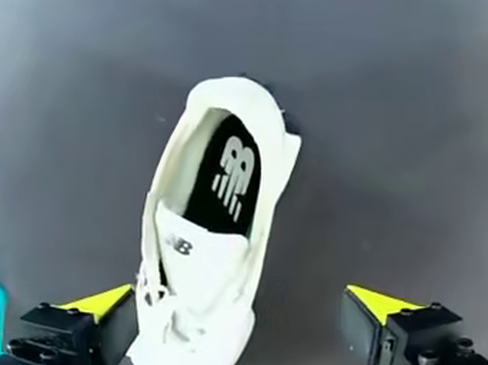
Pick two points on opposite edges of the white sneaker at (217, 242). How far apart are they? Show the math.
True span ~ 7.7 cm
Endpoints: (143, 224), (264, 255)
Span in pixels = sqrt((264 - 143)**2 + (255 - 224)**2) = 125 px
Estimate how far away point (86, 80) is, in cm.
28.7
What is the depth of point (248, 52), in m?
0.271
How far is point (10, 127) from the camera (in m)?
0.299
